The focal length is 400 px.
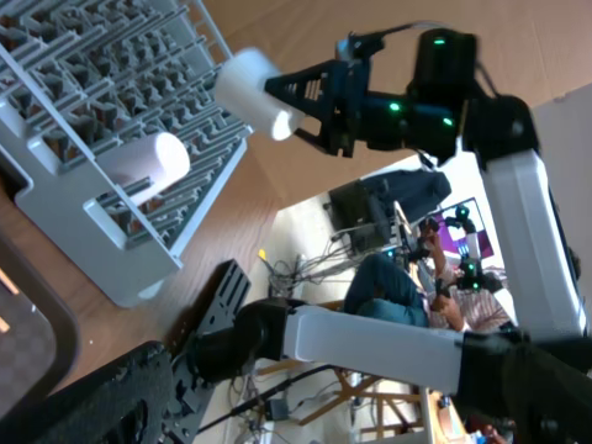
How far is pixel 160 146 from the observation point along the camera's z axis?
0.468 metres

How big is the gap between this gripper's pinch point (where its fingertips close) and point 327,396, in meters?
2.406

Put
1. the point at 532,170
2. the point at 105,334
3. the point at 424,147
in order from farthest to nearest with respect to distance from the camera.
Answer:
the point at 105,334 > the point at 424,147 > the point at 532,170

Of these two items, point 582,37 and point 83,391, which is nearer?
point 83,391

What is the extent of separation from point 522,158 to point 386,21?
55.0 cm

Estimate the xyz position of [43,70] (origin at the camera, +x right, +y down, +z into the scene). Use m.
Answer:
(-0.286, -0.173, 0.487)

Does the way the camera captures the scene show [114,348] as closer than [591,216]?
Yes

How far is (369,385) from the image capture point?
2.056 metres

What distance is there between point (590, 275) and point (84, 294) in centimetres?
452.4

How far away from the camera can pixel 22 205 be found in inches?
16.47

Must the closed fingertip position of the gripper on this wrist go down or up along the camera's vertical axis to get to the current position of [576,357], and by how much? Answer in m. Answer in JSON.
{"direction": "down", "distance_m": 0.090}

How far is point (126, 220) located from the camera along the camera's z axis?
434mm

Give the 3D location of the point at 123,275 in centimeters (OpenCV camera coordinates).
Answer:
(-18.6, 5.9, 45.8)

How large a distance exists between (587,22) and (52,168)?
36.50 inches

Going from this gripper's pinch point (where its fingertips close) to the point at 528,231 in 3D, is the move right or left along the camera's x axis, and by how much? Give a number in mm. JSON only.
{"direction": "right", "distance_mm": 219}

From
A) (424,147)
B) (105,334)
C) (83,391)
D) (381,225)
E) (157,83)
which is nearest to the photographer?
(83,391)

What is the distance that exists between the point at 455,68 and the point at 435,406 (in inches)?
70.19

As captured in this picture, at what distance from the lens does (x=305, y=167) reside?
0.989 metres

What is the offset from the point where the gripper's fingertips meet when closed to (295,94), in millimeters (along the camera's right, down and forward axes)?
(-9, -163, 313)

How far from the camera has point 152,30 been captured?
0.715 metres

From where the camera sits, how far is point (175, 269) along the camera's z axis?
447mm

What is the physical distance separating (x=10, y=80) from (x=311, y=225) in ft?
10.053

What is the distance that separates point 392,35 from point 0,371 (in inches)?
31.47

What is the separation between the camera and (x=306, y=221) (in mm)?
3365

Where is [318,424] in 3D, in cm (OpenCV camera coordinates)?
(13.6, 116.6, 229.2)

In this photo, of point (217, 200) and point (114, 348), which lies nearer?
point (114, 348)

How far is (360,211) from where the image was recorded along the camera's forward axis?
10.866 ft
